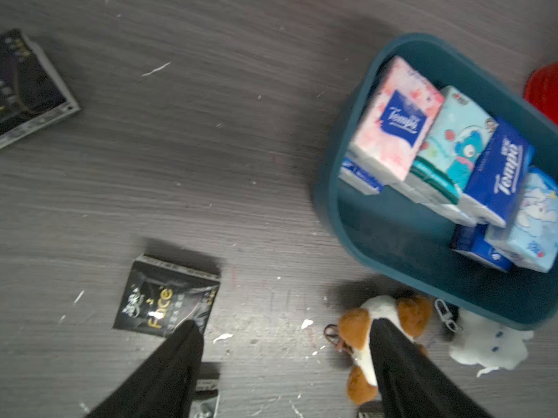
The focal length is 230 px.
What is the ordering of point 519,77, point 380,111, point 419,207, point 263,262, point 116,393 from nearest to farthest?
point 116,393 < point 380,111 < point 263,262 < point 419,207 < point 519,77

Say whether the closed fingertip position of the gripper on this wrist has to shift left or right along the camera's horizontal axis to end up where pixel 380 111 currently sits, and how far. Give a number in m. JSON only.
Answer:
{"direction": "right", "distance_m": 0.071}

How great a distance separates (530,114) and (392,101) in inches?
5.08

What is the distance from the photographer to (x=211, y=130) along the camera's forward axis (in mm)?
195

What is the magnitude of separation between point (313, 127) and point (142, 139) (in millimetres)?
144

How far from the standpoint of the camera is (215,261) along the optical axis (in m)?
0.199

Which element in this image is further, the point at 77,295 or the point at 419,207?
the point at 419,207

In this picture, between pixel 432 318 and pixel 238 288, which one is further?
pixel 432 318

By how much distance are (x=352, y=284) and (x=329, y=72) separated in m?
0.192

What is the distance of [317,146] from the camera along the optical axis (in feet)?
0.712

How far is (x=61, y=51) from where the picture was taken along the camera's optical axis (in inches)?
6.64

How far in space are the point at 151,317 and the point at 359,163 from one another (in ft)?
0.610

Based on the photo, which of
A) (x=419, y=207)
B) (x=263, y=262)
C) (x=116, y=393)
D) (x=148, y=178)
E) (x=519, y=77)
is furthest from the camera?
(x=519, y=77)

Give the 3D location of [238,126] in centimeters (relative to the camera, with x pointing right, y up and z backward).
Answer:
(-3.4, 6.7, -20.0)

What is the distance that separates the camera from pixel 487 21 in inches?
10.28

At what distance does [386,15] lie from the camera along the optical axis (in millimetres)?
230

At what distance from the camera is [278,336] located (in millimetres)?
214

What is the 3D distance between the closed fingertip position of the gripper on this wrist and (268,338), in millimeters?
131

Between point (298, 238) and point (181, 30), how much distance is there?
19.0 cm

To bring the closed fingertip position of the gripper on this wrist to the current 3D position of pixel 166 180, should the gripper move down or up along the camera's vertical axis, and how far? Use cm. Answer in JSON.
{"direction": "up", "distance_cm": 6.9}

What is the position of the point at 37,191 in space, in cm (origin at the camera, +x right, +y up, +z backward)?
(-17.3, 1.2, -16.8)

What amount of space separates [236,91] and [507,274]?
31.4 centimetres

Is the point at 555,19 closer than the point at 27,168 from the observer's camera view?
No

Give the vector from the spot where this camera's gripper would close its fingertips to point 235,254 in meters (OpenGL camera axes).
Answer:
(-0.038, 0.011, -0.107)

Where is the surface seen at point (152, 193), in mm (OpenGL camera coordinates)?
(-100, 12, -186)

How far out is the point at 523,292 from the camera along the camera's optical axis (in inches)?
8.58

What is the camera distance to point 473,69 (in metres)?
0.176
